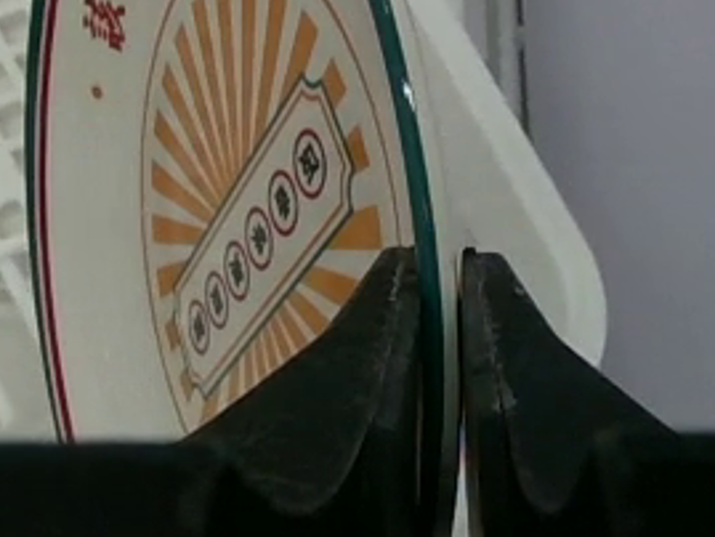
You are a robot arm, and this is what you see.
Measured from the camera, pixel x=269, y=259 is 211 millimeters away.
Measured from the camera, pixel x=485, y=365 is 102 millimeters away.
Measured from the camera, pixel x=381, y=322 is 113 millimeters away.
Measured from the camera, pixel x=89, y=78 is 266 millimeters away.
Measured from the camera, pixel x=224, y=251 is 227 millimeters away.
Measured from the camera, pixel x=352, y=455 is 77 millimeters away.
